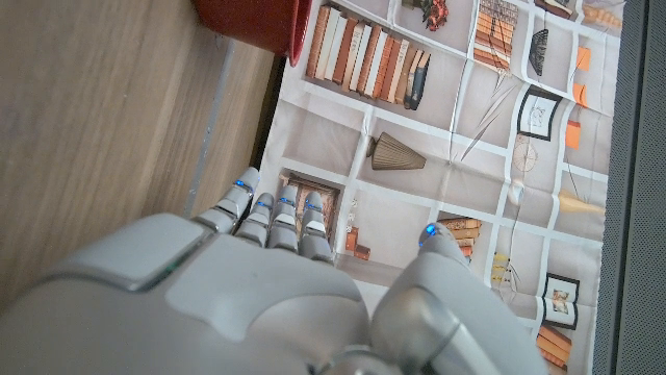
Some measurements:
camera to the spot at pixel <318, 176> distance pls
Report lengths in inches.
18.9 inches.
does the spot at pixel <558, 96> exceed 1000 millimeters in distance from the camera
No.
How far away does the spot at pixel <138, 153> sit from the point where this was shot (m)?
0.155 meters.
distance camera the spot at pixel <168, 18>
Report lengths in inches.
6.0 inches.
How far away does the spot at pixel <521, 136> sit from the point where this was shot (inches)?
21.7 inches.
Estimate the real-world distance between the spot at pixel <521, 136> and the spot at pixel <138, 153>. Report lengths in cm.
71.8 centimeters.
